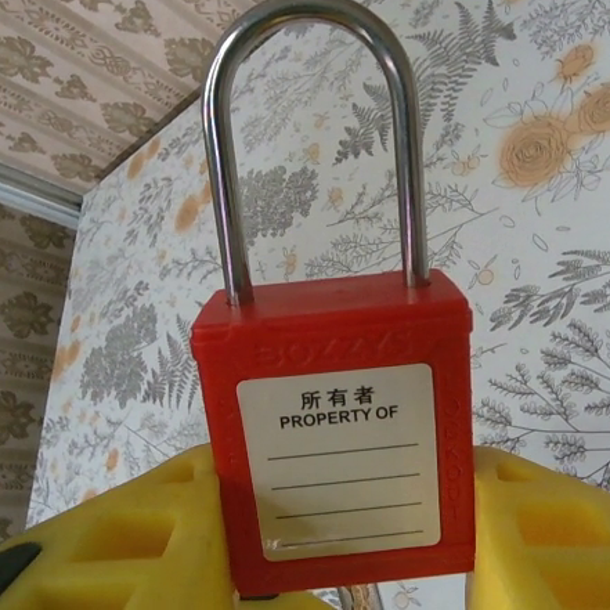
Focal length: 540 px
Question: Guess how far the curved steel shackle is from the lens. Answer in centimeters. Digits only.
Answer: 7.1

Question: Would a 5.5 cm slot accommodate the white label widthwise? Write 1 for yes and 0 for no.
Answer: 1

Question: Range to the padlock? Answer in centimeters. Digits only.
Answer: 7.6

